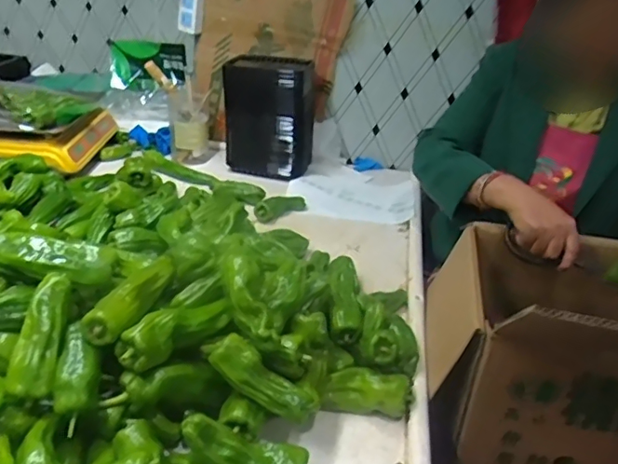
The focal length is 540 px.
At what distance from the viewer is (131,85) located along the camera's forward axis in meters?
1.478

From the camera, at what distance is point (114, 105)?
4.886 ft

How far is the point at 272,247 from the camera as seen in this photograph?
83.8 centimetres

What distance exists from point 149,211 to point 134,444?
1.559ft

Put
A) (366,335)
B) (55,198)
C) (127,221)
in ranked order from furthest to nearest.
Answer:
(55,198), (127,221), (366,335)

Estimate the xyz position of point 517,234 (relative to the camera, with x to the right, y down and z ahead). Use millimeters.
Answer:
(309, 3, 805)

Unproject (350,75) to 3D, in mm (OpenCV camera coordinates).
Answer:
(103, -389, 1344)

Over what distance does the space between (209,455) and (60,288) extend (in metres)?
0.229

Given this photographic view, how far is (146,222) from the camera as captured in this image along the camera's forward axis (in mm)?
923

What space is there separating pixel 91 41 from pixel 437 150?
126.2 centimetres

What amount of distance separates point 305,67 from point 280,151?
0.741 ft

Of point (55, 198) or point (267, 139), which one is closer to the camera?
point (55, 198)

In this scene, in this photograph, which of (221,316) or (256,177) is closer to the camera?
(221,316)

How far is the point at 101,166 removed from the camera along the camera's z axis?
131.2cm

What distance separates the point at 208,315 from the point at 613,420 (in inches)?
19.74

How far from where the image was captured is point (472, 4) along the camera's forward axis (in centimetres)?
120.6

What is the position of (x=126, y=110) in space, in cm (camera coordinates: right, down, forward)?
(-49.9, -33.2, 148.1)

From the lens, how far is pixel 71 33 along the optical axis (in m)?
1.711

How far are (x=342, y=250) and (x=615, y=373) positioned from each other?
52.7 cm

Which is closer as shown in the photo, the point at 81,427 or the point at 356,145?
the point at 81,427

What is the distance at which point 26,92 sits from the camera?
3.920ft

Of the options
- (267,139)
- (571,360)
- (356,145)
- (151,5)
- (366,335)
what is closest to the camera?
(571,360)

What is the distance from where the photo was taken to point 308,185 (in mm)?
1234
